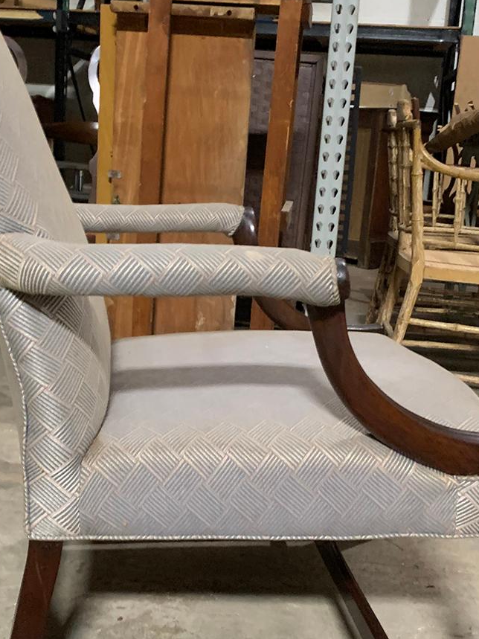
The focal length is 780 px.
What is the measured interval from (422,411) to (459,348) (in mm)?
1512

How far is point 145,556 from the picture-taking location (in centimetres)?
145

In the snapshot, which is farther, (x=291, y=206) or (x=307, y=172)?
(x=307, y=172)

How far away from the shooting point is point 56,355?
2.77ft

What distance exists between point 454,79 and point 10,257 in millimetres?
4025

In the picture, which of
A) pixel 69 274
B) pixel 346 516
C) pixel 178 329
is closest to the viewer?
pixel 69 274

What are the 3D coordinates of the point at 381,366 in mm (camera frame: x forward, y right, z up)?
(1129, 202, -68)

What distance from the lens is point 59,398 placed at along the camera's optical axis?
2.77ft

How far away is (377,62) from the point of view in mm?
5031

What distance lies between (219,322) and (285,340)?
89 cm

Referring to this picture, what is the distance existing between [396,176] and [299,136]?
1.17ft

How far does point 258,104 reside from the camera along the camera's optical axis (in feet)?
8.45

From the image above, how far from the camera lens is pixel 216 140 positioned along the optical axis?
6.82 ft

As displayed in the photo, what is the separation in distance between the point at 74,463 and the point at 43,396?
85 mm

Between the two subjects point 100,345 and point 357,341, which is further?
point 357,341

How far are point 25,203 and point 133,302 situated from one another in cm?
133

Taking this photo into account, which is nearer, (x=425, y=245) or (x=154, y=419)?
(x=154, y=419)

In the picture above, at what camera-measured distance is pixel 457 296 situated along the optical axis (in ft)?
10.2

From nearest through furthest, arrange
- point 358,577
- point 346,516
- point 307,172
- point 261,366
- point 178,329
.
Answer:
1. point 346,516
2. point 261,366
3. point 358,577
4. point 178,329
5. point 307,172

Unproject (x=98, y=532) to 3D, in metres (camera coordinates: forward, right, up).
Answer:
(0.89, -0.16, -0.25)

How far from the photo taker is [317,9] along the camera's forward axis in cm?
502

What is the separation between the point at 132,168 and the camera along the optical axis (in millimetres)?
2104

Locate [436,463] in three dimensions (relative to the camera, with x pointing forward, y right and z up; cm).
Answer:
(91, 23, -17)
